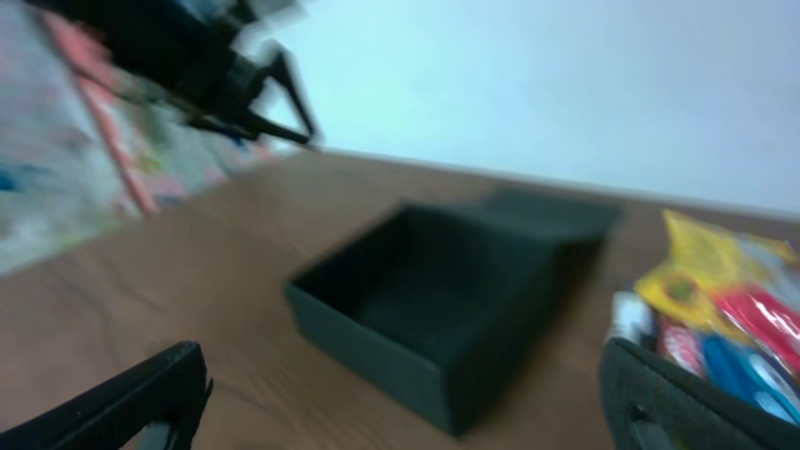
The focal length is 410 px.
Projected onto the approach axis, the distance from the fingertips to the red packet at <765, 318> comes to 18.2 cm.
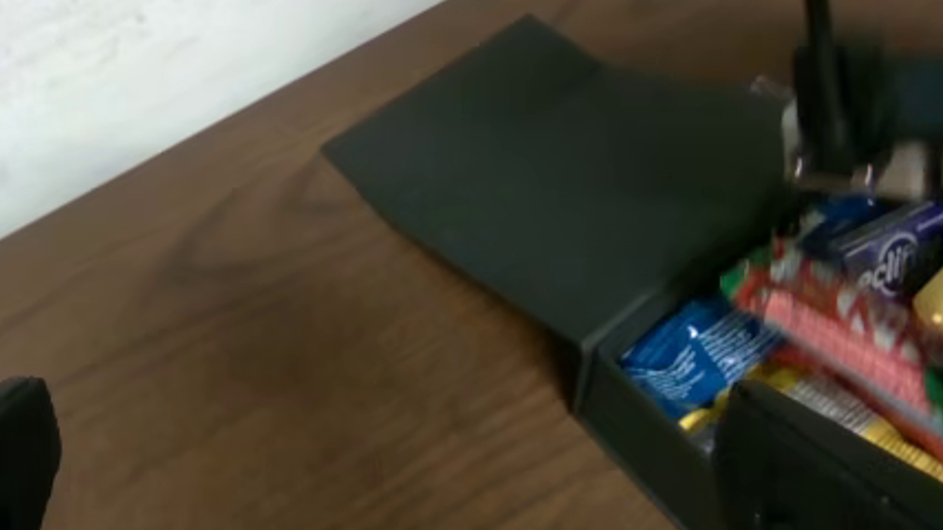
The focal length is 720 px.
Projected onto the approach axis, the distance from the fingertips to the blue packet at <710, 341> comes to 19.7 cm.
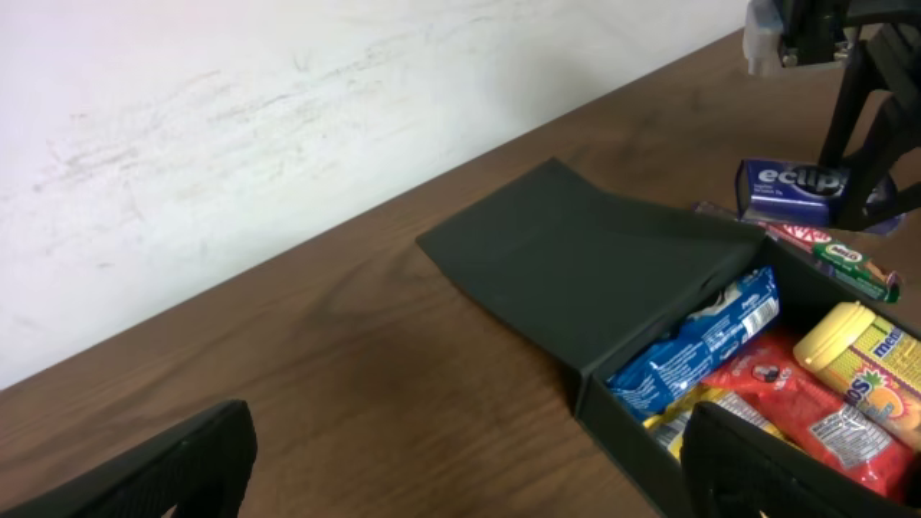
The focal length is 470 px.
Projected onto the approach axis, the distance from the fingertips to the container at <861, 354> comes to 17.2 cm.
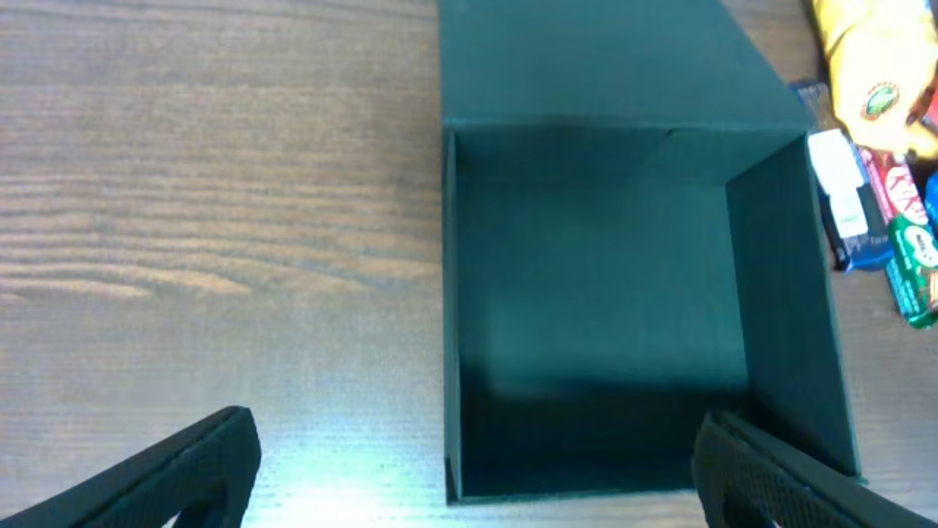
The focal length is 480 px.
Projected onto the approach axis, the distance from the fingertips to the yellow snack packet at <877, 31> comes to 28.6 cm.
